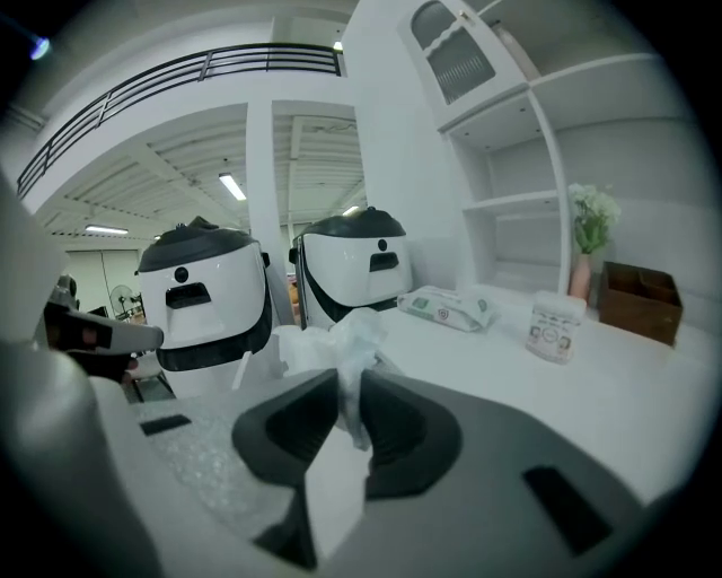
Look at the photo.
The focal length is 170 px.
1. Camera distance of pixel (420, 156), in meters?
About 0.729 m
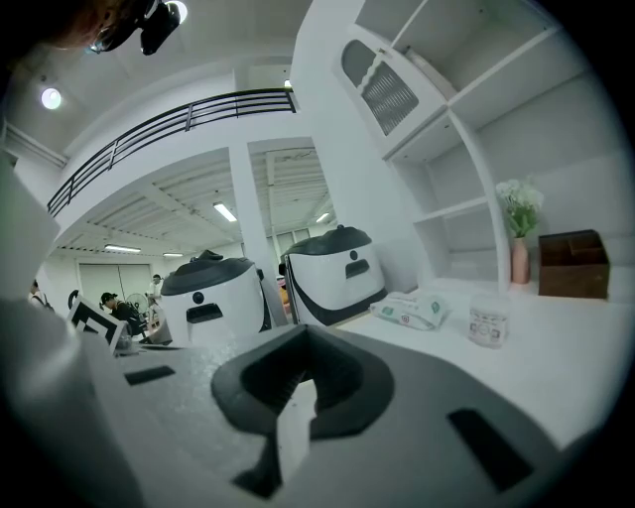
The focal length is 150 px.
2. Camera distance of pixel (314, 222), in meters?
About 4.388 m
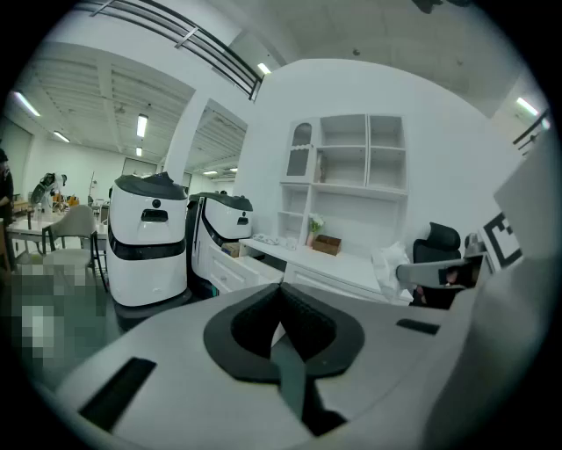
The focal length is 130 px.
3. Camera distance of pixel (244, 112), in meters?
About 1.717 m
